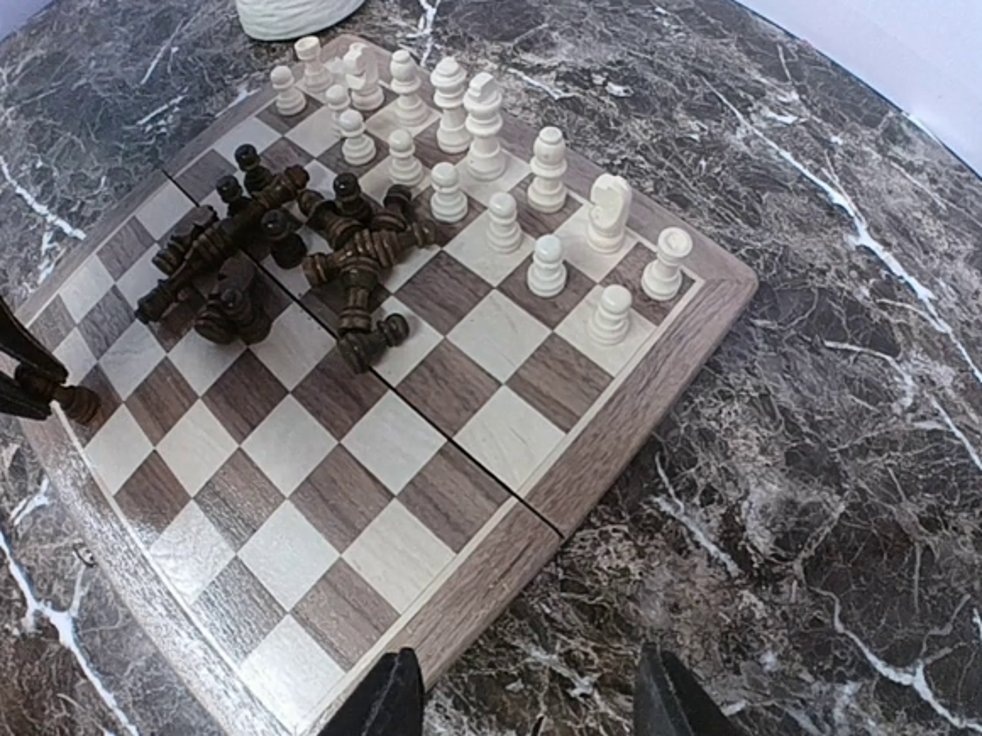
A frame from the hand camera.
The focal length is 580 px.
What distance lies between the marble at pixel (840, 527) and the tips of the gripper? Use centimeters. A rough figure will do. Write numbers in words.
nineteen centimetres
Is the board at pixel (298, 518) positioned to the left or right of the gripper in this frame?
left
After going 20 centimetres forward, am I still short of the board?
no
